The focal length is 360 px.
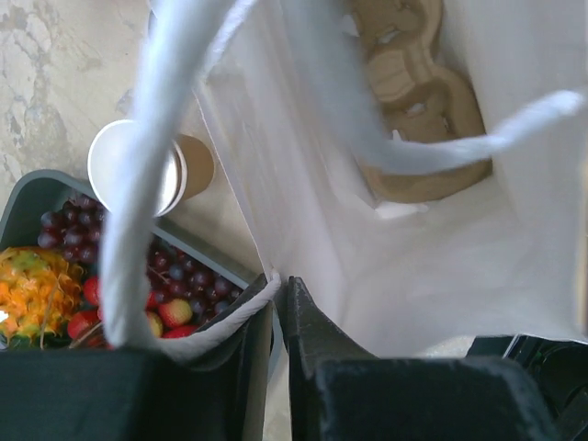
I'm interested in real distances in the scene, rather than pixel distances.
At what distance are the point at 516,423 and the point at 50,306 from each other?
0.474 metres

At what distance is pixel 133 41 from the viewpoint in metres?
0.395

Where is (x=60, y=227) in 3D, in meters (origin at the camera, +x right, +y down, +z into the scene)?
(-0.266, 0.004, 0.393)

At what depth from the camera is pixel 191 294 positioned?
40.3 centimetres

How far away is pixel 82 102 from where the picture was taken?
42.5cm

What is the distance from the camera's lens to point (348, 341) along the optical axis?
81 mm

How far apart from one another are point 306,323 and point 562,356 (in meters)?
0.353

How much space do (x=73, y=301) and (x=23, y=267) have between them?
0.067m

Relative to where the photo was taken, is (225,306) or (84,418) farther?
(225,306)

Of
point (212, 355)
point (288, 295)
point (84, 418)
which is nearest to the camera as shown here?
point (84, 418)

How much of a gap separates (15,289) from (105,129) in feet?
0.713

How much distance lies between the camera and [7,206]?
40.3 centimetres

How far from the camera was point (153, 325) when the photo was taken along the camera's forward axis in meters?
0.400

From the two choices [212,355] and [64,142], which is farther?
[64,142]

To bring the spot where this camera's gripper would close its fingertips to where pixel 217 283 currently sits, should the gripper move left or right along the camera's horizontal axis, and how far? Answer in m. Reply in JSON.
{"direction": "left", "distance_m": 0.077}

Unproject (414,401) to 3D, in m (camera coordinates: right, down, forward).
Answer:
(0.010, 0.016, 0.031)

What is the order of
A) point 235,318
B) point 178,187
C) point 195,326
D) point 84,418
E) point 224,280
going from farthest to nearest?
point 195,326 → point 224,280 → point 178,187 → point 235,318 → point 84,418

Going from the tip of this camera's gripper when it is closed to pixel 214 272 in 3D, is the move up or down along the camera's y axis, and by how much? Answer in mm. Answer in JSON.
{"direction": "down", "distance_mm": 27}

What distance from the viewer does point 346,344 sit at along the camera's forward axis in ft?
0.260

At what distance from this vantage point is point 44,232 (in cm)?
38.5

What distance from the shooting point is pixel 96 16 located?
15.68 inches

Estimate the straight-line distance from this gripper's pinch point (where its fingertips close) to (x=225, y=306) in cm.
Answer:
24.3

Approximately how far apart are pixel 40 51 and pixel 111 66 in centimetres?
9.8

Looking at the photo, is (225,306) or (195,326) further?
(195,326)

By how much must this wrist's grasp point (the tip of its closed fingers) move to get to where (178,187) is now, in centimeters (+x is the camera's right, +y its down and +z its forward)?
(-9.6, -5.5, 15.9)

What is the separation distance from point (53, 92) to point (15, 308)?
256 mm

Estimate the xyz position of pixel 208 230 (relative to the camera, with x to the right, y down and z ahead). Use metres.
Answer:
(-0.108, 0.008, 0.420)
